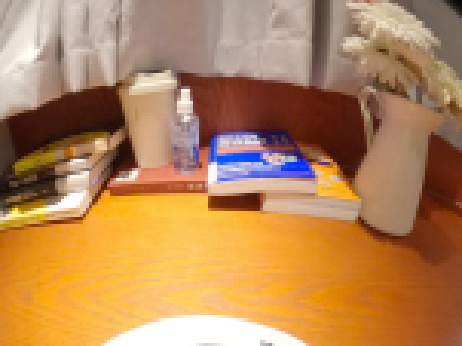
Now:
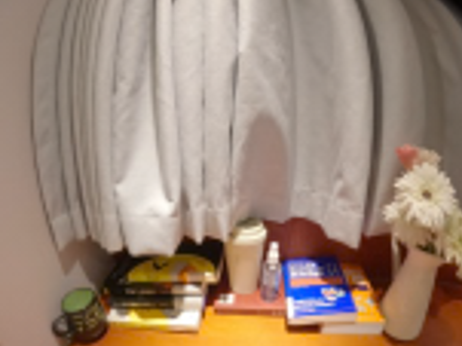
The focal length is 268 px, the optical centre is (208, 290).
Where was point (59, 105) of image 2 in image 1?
out of view
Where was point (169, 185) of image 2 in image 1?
[40, 32]
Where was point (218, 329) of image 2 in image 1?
[112, 212]
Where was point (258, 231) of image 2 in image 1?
[163, 77]
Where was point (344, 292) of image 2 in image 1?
[295, 158]
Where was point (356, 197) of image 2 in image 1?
[296, 22]
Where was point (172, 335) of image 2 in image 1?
[51, 226]
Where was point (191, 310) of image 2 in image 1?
[76, 191]
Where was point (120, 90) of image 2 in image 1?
out of view
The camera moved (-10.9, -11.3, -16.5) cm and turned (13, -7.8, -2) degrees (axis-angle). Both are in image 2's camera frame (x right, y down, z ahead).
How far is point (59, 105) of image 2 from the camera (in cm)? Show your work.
Same point in image 1: out of view, so can't triangulate
Depth: about 36.0 cm
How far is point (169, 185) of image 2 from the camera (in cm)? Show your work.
Same point in image 1: (40, 32)
Lens distortion: too large to triangulate
Depth: about 39.4 cm
